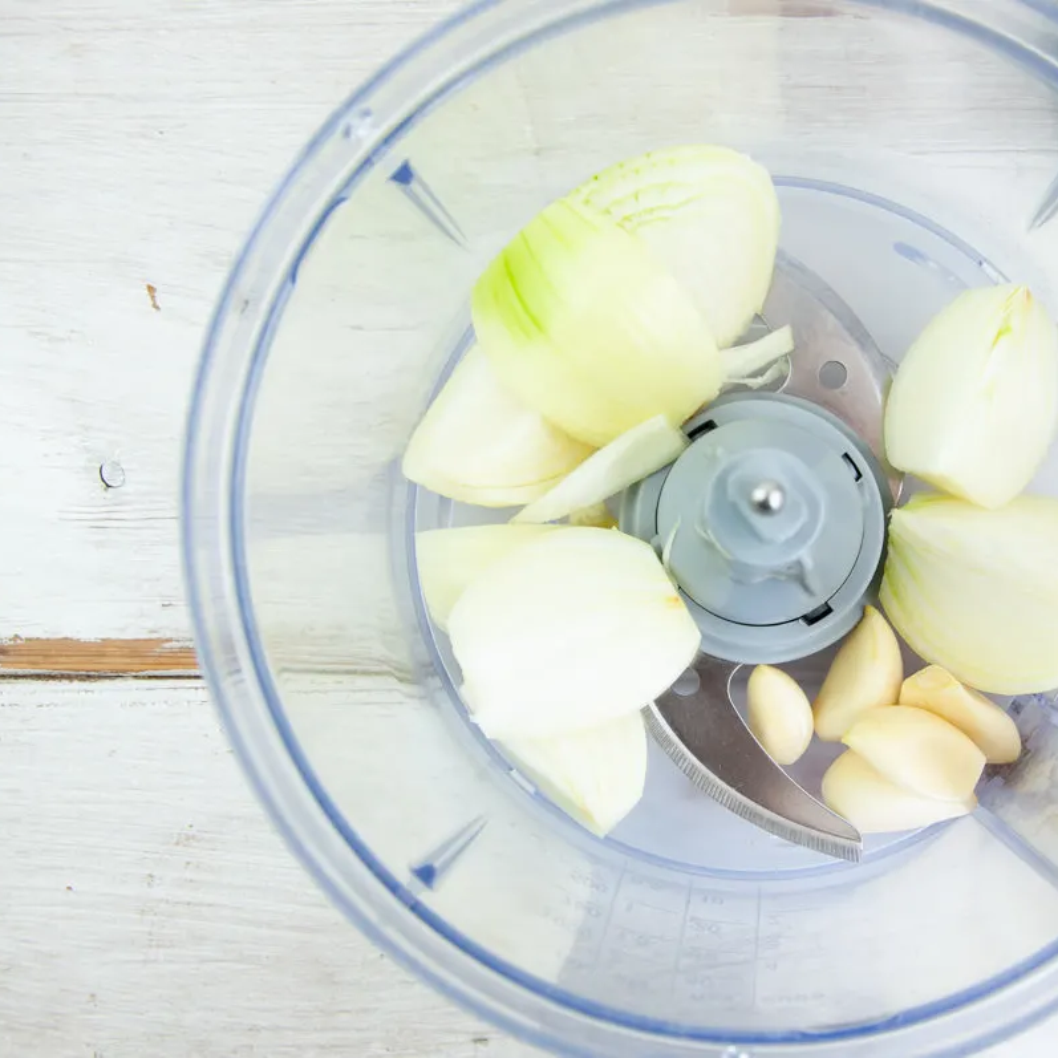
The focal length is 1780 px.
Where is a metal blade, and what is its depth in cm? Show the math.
Location: (741, 765)
Edges: (665, 693), (852, 862)
Span in pixels = sqrt((852 - 665)^2 + (862 - 693)^2) = 252 px
Actual span: about 5.9 cm
Depth = focal length * actual span / span in pixels = 1780 * 5.9 / 252 = 41.7 cm
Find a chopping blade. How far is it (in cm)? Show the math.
Location: (773, 547)
Edges: (730, 810), (811, 275)
Span in pixels = sqrt((811 - 730)^2 + (810 - 275)^2) = 541 px
Actual span: about 12.6 cm
Depth = focal length * actual span / span in pixels = 1780 * 12.6 / 541 = 41.5 cm
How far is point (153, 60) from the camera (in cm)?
45.5
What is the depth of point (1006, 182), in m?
0.445
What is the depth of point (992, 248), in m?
0.460
